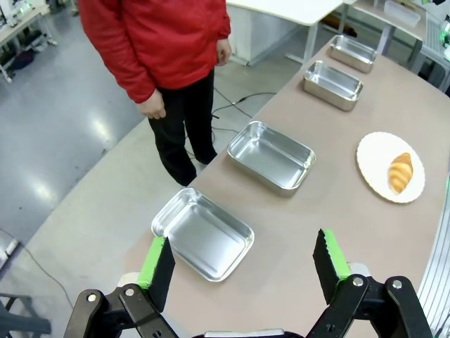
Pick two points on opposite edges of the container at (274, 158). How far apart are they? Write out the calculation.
Real span: about 18.3 cm
Opposite edges: (238, 134), (304, 177)
Span in pixels = sqrt((304 - 238)^2 + (177 - 134)^2) = 79 px
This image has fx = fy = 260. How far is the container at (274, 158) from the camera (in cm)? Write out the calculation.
Distance from the camera = focal length * real span / span in pixels = 260 * 18.3 / 79 = 60.2 cm
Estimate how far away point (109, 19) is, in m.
0.522
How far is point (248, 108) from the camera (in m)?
1.945
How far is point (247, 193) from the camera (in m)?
0.570
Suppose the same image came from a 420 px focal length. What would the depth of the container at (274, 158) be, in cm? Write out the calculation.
Distance from the camera = focal length * real span / span in pixels = 420 * 18.3 / 79 = 97.3 cm
